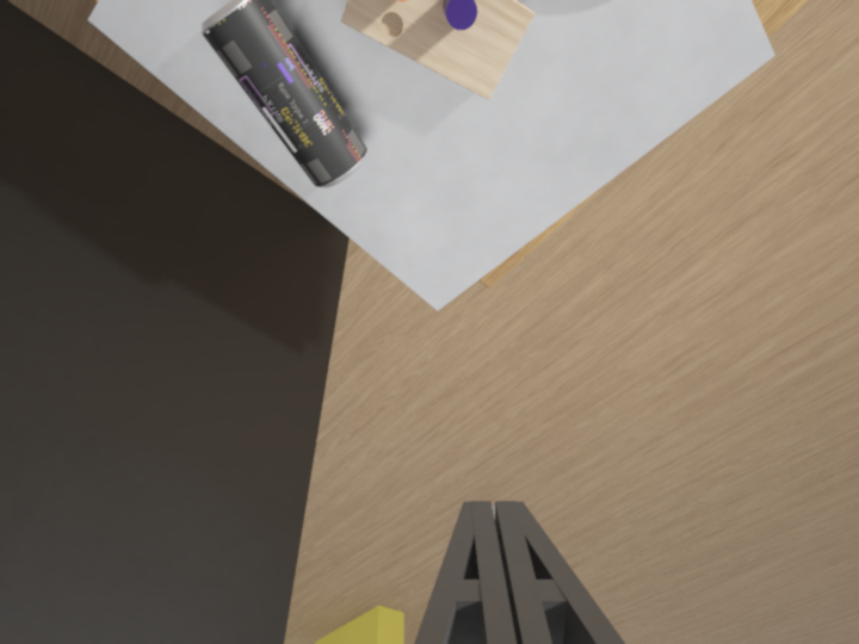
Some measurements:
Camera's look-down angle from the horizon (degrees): 51 degrees
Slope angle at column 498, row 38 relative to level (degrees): 0 degrees
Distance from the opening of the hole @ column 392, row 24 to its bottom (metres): 0.007 m
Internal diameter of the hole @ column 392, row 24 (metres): 0.015 m
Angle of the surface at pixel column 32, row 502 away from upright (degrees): 0 degrees
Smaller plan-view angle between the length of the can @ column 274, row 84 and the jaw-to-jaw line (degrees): 61 degrees
